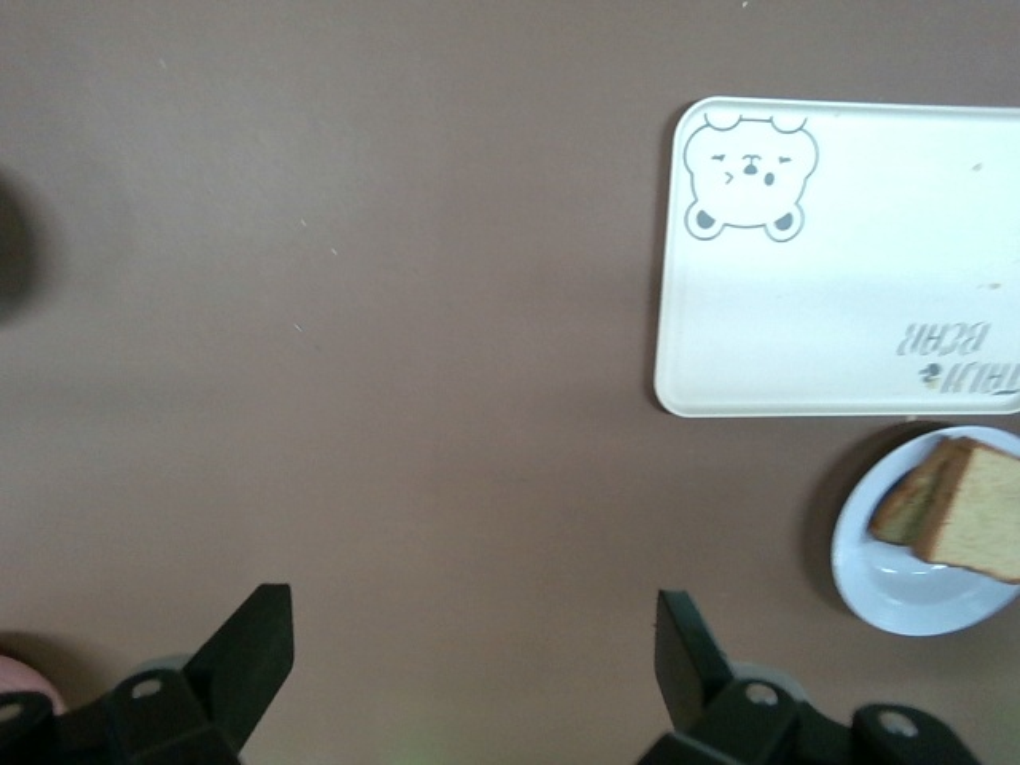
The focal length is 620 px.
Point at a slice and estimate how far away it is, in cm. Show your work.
Position in the image: (972, 518)
Edges: (965, 566), (994, 450)
Apparent size = sqrt((994 - 965)**2 + (566 - 450)**2) = 120 px
Actual size ~ 10.5 cm
Depth = focal length * actual size / apparent size = 620 * 10.5 / 120 = 54.2 cm
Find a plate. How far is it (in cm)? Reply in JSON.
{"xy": [901, 593], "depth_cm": 60.9}
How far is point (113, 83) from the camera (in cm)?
46.0
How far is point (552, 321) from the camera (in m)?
0.533
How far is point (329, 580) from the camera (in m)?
0.576
